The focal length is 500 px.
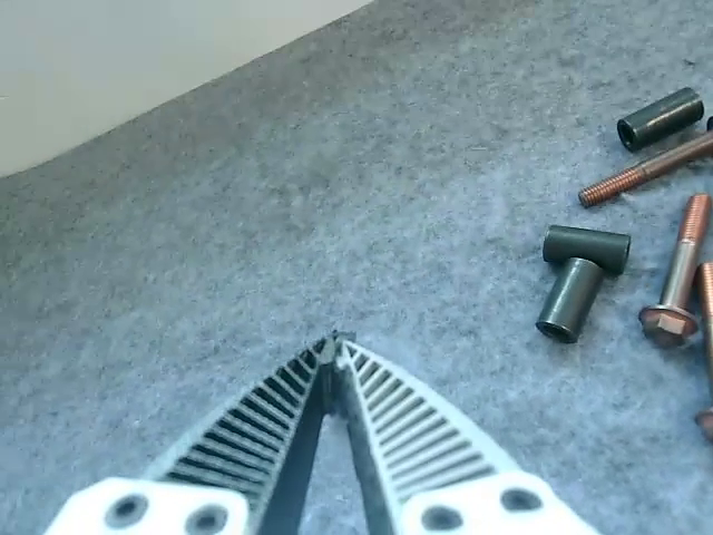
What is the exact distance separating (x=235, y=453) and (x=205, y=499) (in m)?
0.015

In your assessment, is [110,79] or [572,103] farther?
[110,79]

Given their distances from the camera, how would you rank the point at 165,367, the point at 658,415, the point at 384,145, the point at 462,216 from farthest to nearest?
the point at 384,145 → the point at 165,367 → the point at 462,216 → the point at 658,415

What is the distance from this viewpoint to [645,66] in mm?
283

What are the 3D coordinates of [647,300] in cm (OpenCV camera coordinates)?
(12.6, 1.4, 21.8)

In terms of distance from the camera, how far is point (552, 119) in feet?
0.948

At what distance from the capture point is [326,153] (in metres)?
0.351

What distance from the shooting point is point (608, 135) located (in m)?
0.269

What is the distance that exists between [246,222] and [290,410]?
259 mm

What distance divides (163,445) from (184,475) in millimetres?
219

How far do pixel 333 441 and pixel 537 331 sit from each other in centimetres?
10.8

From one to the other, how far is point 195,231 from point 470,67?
0.731ft

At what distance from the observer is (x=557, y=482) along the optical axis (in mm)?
196

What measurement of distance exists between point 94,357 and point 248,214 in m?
0.139

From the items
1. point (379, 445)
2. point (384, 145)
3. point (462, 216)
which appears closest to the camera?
point (379, 445)

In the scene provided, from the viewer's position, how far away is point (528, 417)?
0.212 m

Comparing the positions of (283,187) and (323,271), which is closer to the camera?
(323,271)

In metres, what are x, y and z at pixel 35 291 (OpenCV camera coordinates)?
(-0.256, 0.019, 0.400)

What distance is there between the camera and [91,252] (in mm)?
399

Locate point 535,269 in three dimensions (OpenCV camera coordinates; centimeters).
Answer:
(8.7, 0.1, 24.5)

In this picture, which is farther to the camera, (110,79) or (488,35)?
(110,79)

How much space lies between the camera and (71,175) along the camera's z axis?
476mm

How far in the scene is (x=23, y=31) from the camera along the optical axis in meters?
0.423
